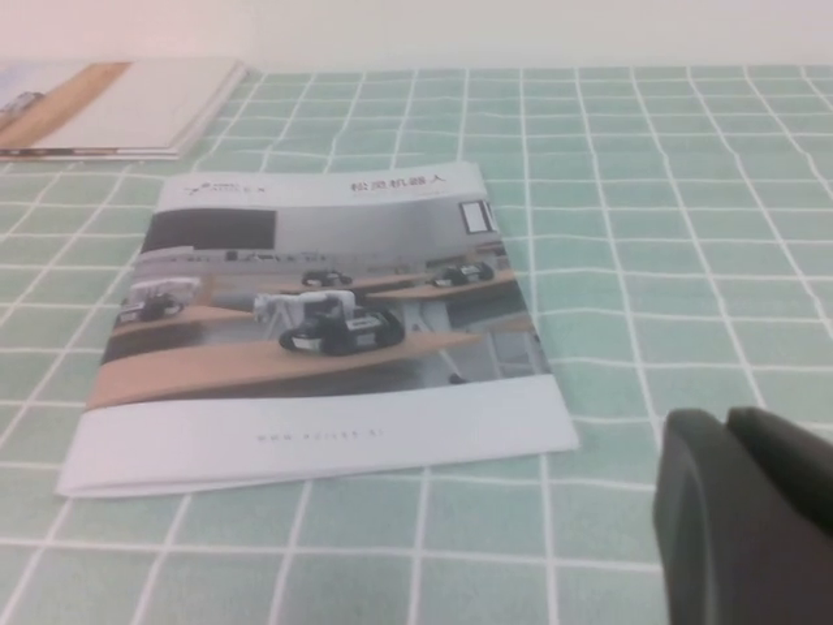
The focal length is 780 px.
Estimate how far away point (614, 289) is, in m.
0.41
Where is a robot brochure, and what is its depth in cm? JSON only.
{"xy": [328, 324], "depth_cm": 39.9}
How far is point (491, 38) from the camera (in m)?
0.68
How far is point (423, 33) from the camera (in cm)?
68.8
